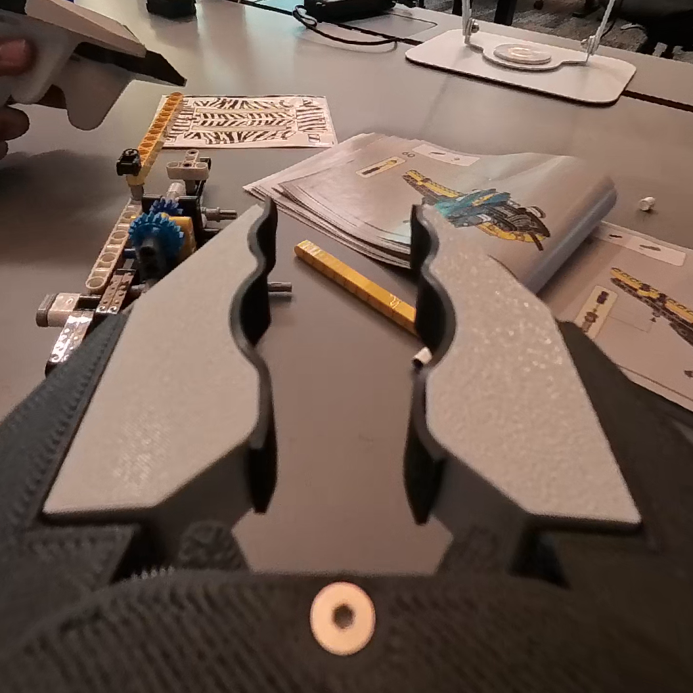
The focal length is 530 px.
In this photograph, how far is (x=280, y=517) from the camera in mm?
192

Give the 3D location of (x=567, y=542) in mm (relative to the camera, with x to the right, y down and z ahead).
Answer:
(25, 21, 65)

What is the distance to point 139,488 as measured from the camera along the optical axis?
6.9 cm

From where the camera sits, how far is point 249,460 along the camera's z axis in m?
0.074

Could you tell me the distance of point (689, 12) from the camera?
1771mm

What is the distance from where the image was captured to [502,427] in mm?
76

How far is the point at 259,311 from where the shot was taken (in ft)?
0.351

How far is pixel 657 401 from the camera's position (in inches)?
9.10

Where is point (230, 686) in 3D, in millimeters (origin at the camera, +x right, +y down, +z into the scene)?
(-10, 28, 52)

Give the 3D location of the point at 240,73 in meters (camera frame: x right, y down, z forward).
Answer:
(-0.105, -0.272, 0.483)

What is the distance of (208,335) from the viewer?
8.9 cm

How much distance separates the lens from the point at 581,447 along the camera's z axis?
0.074 metres
